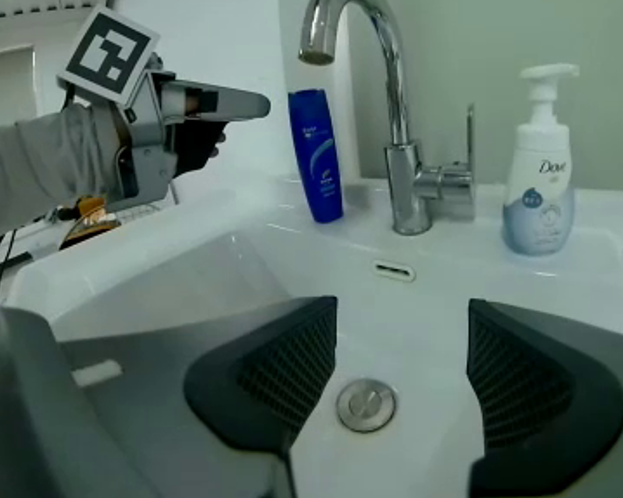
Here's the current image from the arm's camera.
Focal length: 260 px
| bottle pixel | <311, 155> |
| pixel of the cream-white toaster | Not visible |
